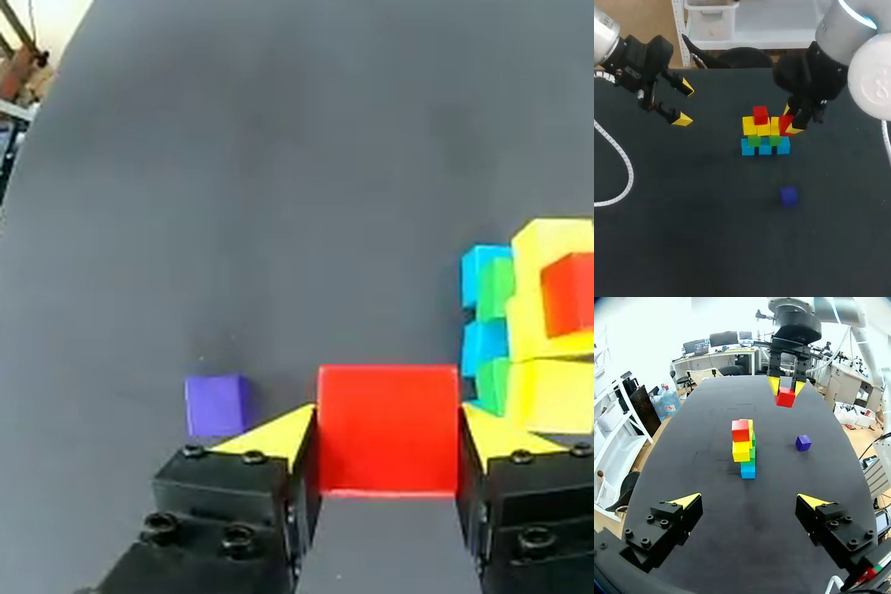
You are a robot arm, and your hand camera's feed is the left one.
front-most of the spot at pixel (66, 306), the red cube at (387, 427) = red cube at (387, 427)
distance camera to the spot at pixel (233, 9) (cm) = 32.9
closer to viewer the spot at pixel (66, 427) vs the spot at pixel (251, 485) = spot at pixel (251, 485)
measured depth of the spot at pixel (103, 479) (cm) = 26.1
